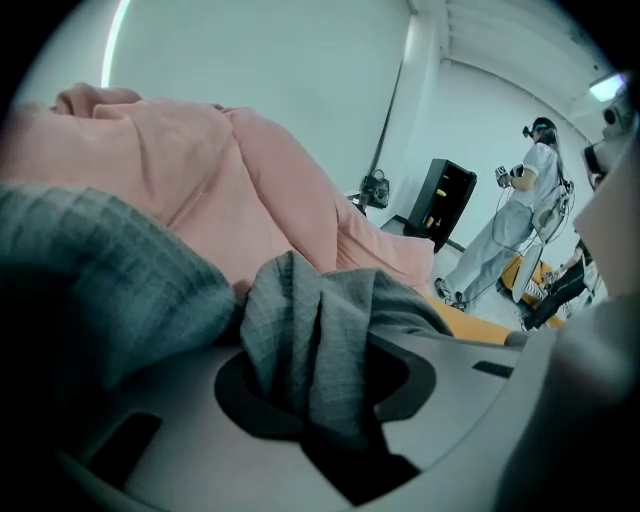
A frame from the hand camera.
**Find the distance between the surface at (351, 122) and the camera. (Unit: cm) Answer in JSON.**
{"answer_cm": 74.8}

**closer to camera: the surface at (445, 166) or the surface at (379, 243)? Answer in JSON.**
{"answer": "surface at (379, 243)"}

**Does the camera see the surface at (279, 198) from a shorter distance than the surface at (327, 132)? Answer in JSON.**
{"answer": true}

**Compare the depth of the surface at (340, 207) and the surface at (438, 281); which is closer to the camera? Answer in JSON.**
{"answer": "surface at (340, 207)"}

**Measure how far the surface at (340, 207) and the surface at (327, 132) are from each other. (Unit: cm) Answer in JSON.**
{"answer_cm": 60.8}

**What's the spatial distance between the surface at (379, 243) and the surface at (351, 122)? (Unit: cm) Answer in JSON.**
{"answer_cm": 85.2}

